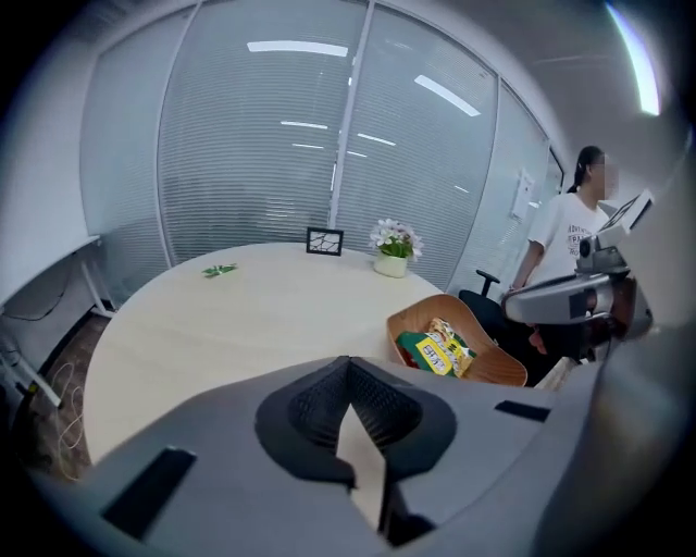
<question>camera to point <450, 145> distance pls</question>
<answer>I'd estimate 76.6 cm.</answer>
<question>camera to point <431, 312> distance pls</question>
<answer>I'd estimate 33.4 cm.</answer>
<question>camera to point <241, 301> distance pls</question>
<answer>I'd estimate 35.1 cm.</answer>
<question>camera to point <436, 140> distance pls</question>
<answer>I'd estimate 74.7 cm.</answer>
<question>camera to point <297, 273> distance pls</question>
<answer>I'd estimate 51.8 cm.</answer>
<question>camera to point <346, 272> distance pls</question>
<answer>I'd estimate 57.8 cm.</answer>
